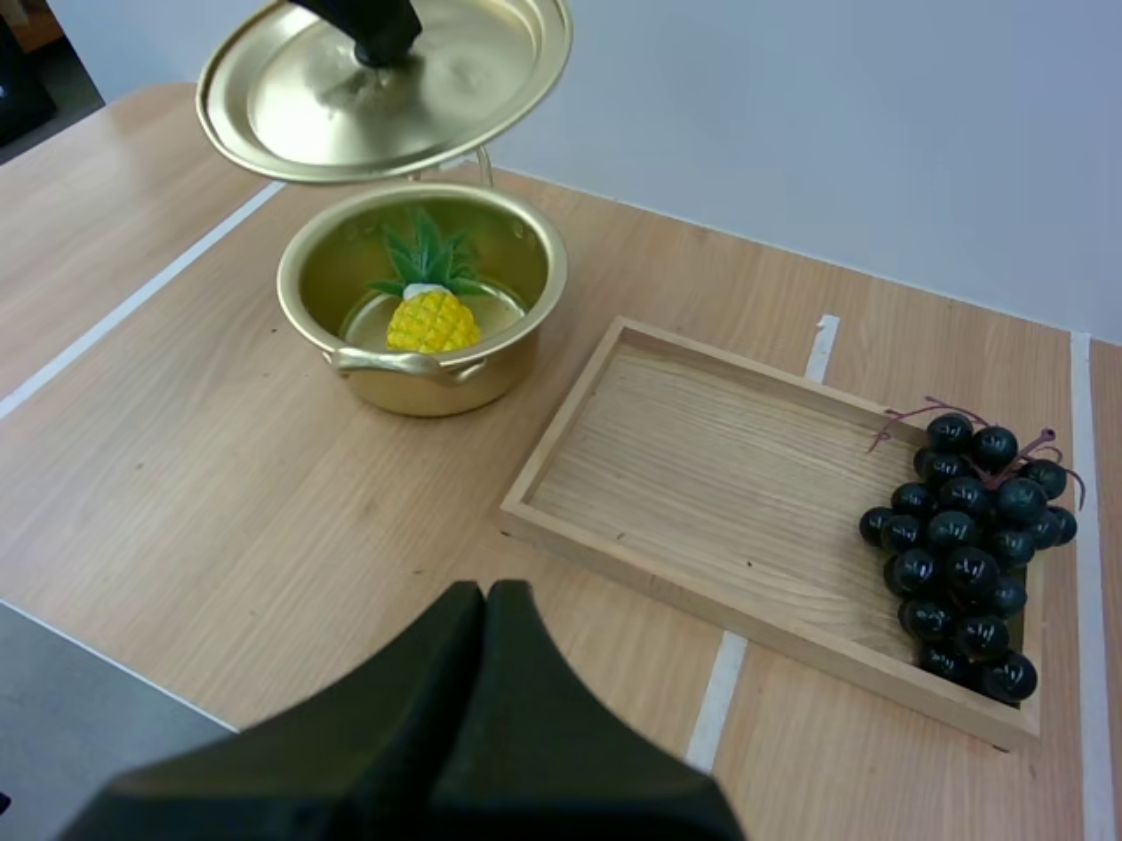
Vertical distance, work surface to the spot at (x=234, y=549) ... 0.0 centimetres
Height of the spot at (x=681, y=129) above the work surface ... 7.4 centimetres
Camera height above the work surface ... 32.7 centimetres
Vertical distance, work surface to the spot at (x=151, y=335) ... 0.0 centimetres
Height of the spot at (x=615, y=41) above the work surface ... 12.3 centimetres
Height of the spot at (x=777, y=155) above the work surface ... 7.2 centimetres
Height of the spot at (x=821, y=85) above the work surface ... 12.5 centimetres
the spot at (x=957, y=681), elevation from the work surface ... 2.2 centimetres
